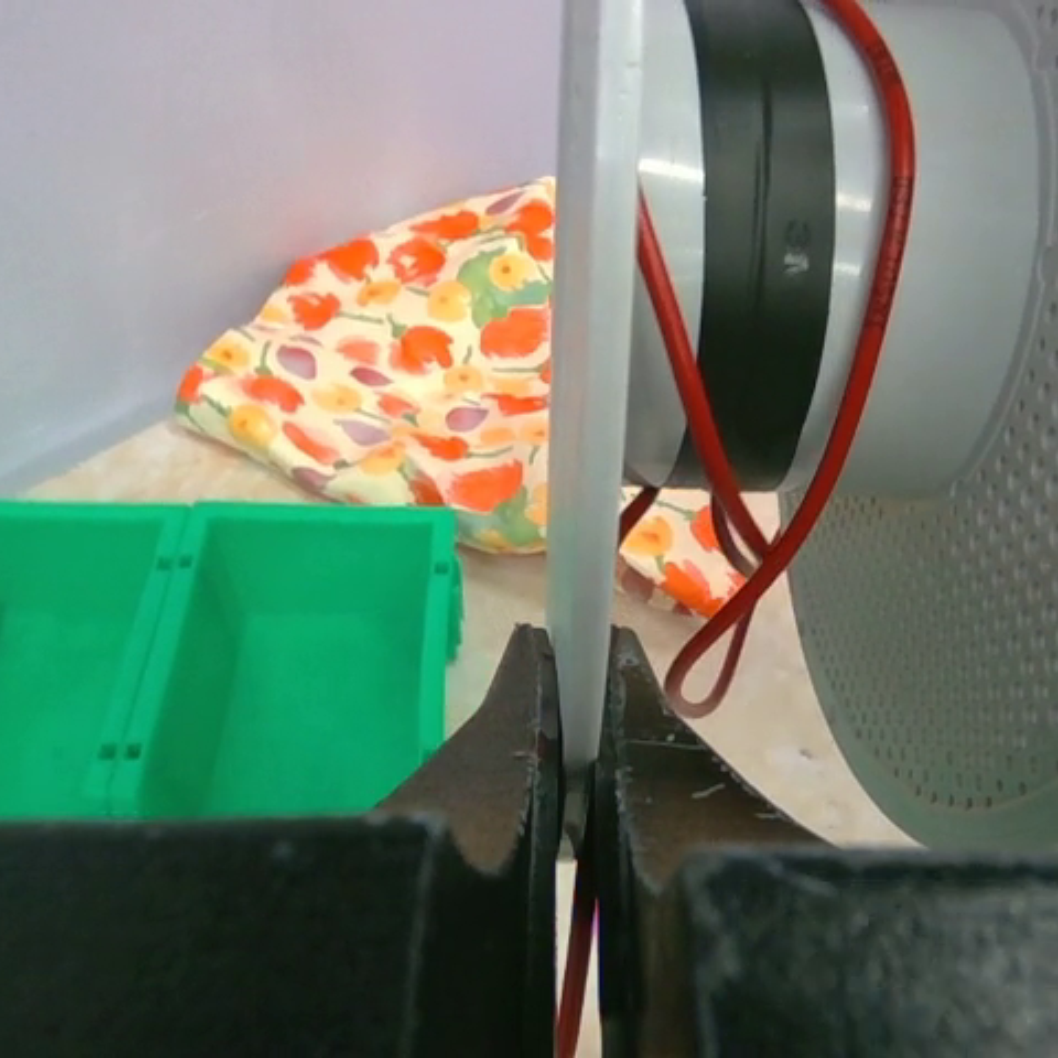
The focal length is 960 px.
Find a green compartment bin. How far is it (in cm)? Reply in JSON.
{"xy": [285, 721], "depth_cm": 45.3}
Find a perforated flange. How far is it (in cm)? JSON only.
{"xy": [1045, 618], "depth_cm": 13.3}
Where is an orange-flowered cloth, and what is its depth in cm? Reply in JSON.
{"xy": [378, 386], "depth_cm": 57.6}
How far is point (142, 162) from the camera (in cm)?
51.0
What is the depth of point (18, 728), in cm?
44.2
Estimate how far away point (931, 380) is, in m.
0.142
